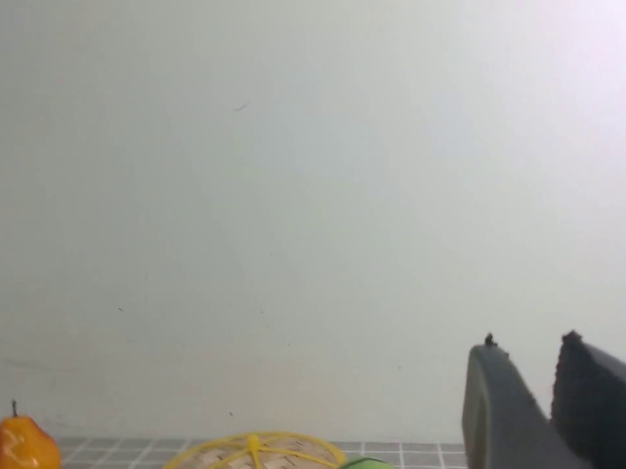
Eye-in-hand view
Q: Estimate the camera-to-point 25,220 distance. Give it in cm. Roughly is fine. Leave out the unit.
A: 59
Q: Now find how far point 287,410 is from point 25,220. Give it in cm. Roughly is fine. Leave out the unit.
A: 33
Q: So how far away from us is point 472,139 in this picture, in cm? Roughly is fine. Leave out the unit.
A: 54
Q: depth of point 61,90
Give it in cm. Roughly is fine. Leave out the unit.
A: 57
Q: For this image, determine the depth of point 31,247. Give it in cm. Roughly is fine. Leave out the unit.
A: 60
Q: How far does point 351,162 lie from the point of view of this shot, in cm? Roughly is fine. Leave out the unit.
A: 56
